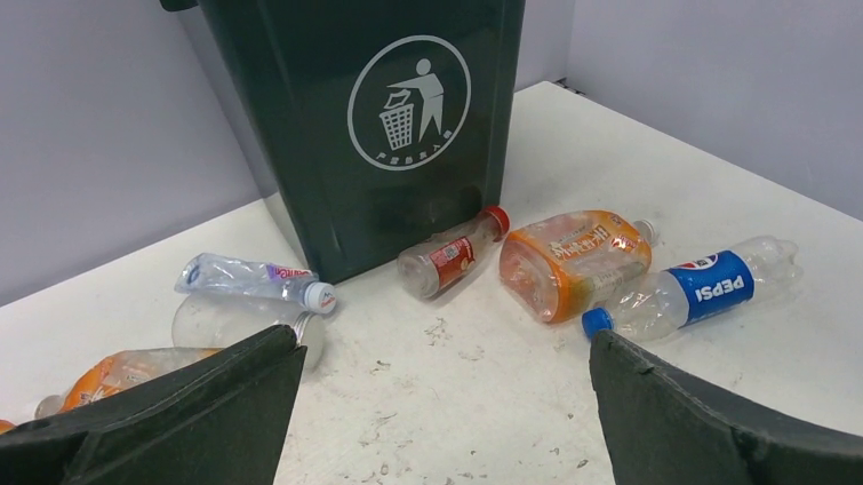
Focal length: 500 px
Which should a helper touch first if told to work through the objects from right to left in this photo, the red-capped bottle at (449, 255) or the Pepsi bottle at (692, 292)?
=> the Pepsi bottle
If the Pepsi bottle at (692, 292) were knocked directly away from the red-capped bottle at (449, 255), would it slide toward the left or right edge of the picture?
=> right
With pixel x increasing to the right, is the image centre's x minus the orange bottle at (572, 261)'s x-coordinate positive or negative?
=> negative
Would you be wrong to say the orange bottle at (572, 261) is in neither the centre nor the right of the picture?
=> yes
